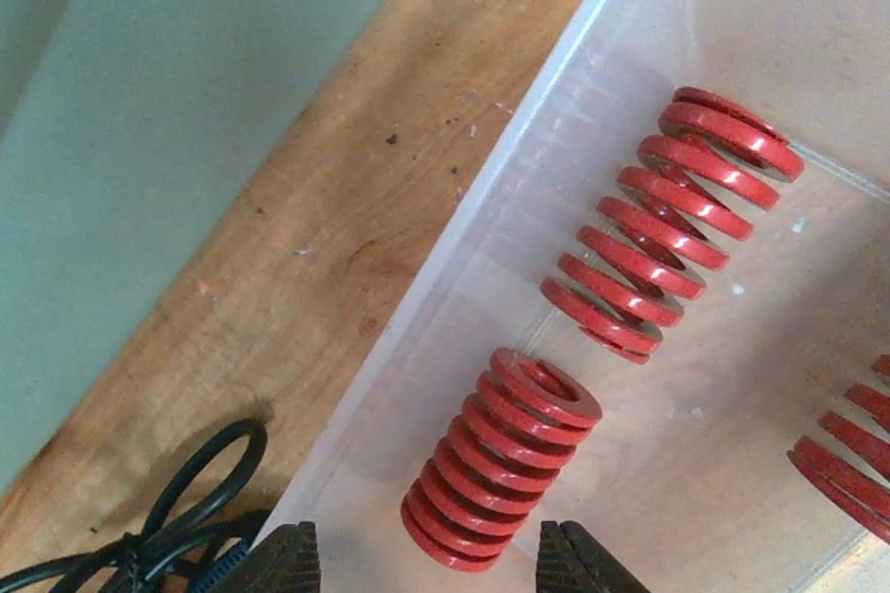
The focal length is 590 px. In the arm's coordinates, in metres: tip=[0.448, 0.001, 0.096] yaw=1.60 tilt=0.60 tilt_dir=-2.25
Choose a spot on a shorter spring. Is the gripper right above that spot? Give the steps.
Shorter spring: pixel (527, 416)
Where the gripper would land: (513, 476)
Error right in the picture ≈ 0.003 m
Error up in the picture ≈ 0.014 m
Picture right, in the arm's axes = (cos(yaw), sin(yaw)) = (cos(1.60), sin(1.60)) = (-0.029, 1.000)
Picture up, in the arm's axes = (-sin(yaw), cos(yaw)) = (-1.000, -0.029)
Move = error right × picture right + error up × picture up = 0.003 × (-0.029, 1.000) + 0.014 × (-1.000, -0.029) = (-0.014, 0.003) m
Target = tip + move = (0.448, 0.001) + (-0.014, 0.003) = (0.434, 0.004) m
Distance to move = √((-0.014)² + 0.003²) = 0.014 m
Lined up (within 0.02 m)? 0.014 < 0.02, so yes
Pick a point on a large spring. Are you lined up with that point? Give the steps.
Large spring: pixel (712, 135)
Where the gripper would land: (513, 476)
Error right in the picture ≈ 0.039 m
Error up in the picture ≈ 0.072 m
Picture right, in the arm's axes = (cos(yaw), sin(yaw)) = (cos(1.60), sin(1.60)) = (-0.029, 1.000)
Picture up, in the arm's axes = (-sin(yaw), cos(yaw)) = (-1.000, -0.029)
Move = error right × picture right + error up × picture up = 0.039 × (-0.029, 1.000) + 0.072 × (-1.000, -0.029) = (-0.073, 0.037) m
Target = tip + move = (0.448, 0.001) + (-0.073, 0.037) = (0.375, 0.038) m
Distance to move = √((-0.073)² + 0.037²) = 0.082 m
Lined up (within 0.02 m)? 0.082 ≥ 0.02, so no
